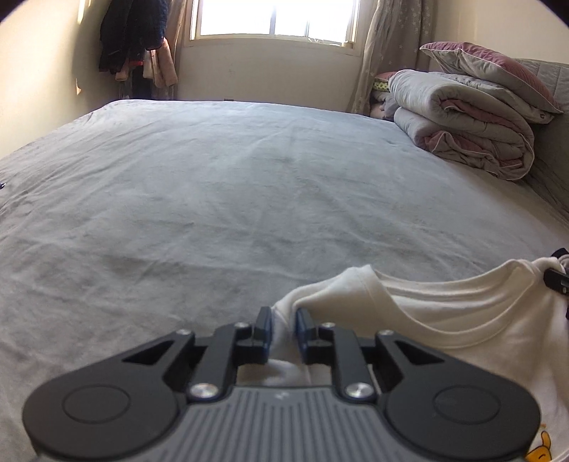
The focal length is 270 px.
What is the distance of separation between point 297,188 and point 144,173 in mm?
236

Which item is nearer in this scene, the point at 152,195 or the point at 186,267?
the point at 186,267

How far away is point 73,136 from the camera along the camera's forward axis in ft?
2.009

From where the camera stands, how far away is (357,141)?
636 millimetres

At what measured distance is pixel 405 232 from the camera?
0.967 feet

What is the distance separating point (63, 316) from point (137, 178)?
257 millimetres

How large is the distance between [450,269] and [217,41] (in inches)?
93.69

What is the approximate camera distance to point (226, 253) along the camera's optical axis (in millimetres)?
232

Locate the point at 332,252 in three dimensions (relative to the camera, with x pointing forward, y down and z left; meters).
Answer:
(0.249, 0.002, -0.048)

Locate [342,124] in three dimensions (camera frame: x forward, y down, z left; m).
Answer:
(0.818, -0.429, -0.208)

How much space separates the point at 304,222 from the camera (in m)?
0.287

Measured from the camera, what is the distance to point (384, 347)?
0.082m

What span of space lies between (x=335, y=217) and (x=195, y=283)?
0.582 ft

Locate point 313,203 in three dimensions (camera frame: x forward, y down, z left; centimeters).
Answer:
(32.4, -5.9, -4.0)

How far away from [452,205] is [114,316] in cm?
48.9

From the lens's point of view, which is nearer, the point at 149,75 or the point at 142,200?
the point at 142,200

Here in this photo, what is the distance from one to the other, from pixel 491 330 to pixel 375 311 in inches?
4.05

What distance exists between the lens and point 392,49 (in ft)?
5.052

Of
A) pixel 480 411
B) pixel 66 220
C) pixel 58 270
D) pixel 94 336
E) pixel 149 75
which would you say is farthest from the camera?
pixel 149 75

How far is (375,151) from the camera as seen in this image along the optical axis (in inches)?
22.85

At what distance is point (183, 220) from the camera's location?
268mm

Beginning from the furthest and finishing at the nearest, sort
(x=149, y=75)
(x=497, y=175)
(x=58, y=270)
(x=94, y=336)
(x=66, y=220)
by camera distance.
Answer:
1. (x=149, y=75)
2. (x=497, y=175)
3. (x=66, y=220)
4. (x=58, y=270)
5. (x=94, y=336)

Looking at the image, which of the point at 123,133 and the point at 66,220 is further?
the point at 123,133
